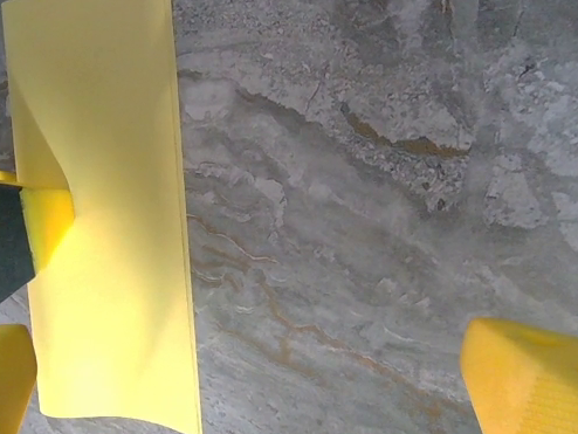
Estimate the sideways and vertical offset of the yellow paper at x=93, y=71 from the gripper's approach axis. left by 7.1 centimetres, then up by 2.3 centimetres
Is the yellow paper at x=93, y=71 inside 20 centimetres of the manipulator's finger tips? yes
